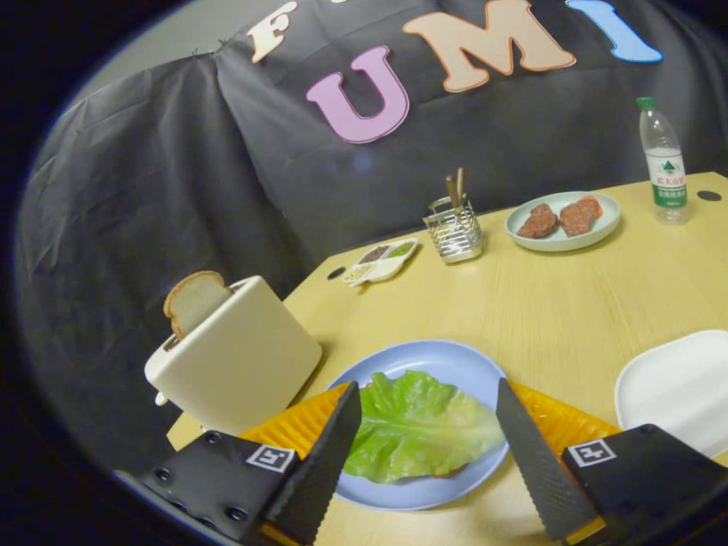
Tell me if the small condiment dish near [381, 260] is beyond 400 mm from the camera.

yes

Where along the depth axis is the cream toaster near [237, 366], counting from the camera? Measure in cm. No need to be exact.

It's 30 cm away.

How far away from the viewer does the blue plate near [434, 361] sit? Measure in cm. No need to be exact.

The blue plate near [434, 361] sits about 27 cm away.

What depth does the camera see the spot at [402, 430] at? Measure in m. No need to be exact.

About 0.20 m.

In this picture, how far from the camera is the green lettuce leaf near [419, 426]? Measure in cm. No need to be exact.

Depth: 19 cm.

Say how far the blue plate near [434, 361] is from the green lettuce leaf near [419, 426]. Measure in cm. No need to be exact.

Approximately 9 cm.

